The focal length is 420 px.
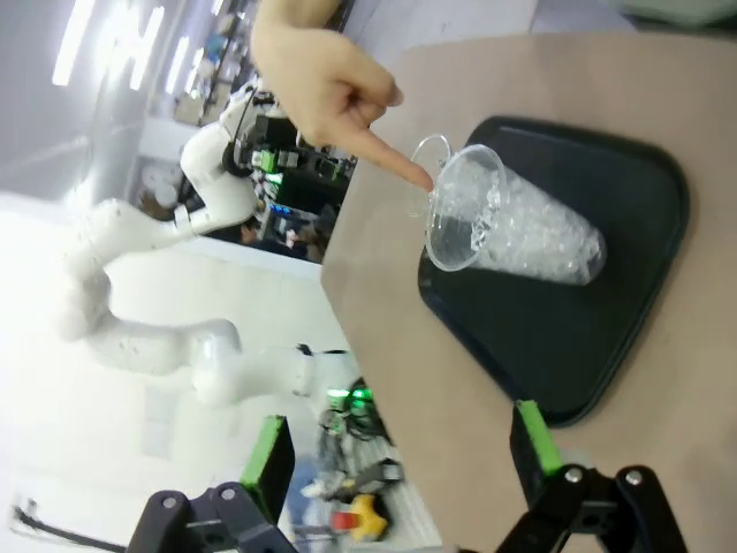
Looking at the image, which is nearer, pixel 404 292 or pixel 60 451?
pixel 404 292

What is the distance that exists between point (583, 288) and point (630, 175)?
113mm

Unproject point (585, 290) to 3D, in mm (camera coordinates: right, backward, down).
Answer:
(206, -348, 1)

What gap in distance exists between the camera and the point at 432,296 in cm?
62.1

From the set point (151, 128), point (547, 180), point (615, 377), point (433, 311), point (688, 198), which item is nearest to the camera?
point (688, 198)

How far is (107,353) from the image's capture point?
2.508ft

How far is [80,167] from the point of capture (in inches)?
139.97

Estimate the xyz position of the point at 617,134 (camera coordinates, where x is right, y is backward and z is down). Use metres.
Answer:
(0.242, -0.325, -0.146)

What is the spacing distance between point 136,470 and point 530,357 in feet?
4.645

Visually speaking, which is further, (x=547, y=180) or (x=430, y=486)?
(x=430, y=486)

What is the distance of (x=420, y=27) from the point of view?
11.214ft

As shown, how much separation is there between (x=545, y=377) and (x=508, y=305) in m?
0.104

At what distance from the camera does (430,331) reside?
624 millimetres

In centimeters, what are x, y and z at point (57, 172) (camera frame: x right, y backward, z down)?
(-297.0, -323.9, -115.0)

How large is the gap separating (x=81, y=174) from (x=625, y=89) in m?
4.690

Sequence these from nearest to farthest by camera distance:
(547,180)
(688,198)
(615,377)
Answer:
(688,198) → (615,377) → (547,180)

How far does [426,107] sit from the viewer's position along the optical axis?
2.553 ft

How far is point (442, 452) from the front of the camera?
1.705 ft

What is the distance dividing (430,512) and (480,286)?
0.308 metres

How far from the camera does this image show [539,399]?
14.71 inches

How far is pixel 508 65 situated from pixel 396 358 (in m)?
0.506

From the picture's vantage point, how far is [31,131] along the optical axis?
2.742 meters

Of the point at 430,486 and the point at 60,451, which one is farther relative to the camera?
the point at 60,451
